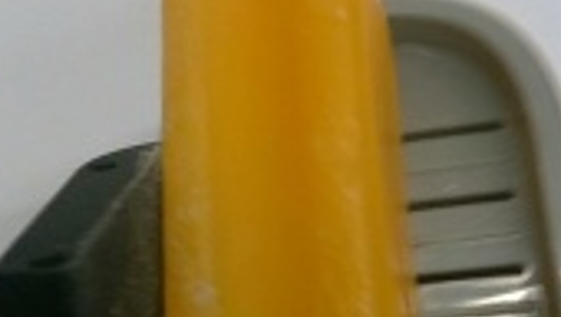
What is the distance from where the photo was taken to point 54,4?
213 millimetres

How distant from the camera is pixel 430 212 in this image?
159 millimetres

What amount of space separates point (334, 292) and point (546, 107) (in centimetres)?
8.4

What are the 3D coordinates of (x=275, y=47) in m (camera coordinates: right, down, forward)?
(0.000, -0.017, 0.113)

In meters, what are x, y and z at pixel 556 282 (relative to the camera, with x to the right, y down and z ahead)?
(0.057, 0.026, 0.144)

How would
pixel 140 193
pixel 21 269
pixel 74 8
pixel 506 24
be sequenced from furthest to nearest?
pixel 74 8
pixel 506 24
pixel 140 193
pixel 21 269

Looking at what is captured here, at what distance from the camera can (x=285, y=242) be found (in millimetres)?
94

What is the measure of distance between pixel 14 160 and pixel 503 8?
150 mm

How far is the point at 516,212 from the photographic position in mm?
154

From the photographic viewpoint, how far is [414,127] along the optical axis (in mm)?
166

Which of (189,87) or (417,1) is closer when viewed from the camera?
(189,87)

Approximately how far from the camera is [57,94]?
203 mm

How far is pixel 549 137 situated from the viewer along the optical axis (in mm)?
152

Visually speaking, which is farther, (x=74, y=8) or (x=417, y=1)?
(x=74, y=8)

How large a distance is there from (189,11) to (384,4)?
6.0 centimetres

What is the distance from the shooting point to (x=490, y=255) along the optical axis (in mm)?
153

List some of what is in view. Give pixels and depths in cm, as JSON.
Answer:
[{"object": "slotted grey soap dish", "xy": [493, 315], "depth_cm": 14.9}]

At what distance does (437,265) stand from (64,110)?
0.361 feet
